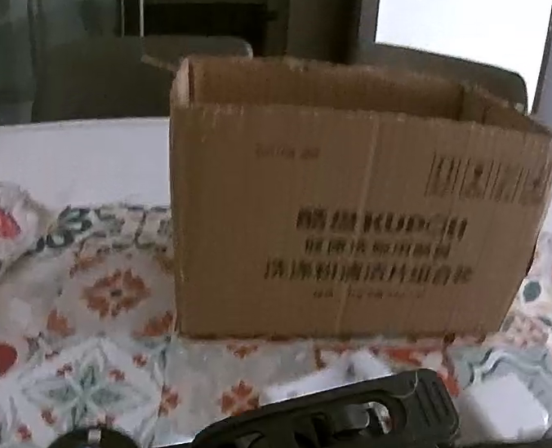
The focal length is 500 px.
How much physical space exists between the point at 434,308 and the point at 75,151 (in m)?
0.49

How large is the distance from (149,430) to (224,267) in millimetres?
99

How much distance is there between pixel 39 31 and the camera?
4.902 feet

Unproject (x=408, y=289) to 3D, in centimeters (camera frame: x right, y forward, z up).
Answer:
(8.1, 29.7, -3.8)

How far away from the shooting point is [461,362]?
312mm

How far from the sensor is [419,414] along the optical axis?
0.275 feet

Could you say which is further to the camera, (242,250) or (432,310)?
(432,310)

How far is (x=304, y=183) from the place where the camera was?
0.25 m

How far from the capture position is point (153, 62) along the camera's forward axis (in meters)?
0.76

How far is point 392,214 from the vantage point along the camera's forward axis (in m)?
0.27

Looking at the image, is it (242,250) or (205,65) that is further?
(205,65)

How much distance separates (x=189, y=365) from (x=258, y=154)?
137 millimetres

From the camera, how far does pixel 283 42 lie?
5.610ft

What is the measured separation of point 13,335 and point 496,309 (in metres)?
0.33

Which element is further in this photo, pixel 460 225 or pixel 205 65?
pixel 205 65

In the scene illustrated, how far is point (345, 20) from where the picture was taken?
5.280 ft

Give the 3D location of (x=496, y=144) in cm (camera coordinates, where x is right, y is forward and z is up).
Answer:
(11.9, 25.3, 4.7)

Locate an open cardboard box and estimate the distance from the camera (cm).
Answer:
(359, 202), 26.3 cm
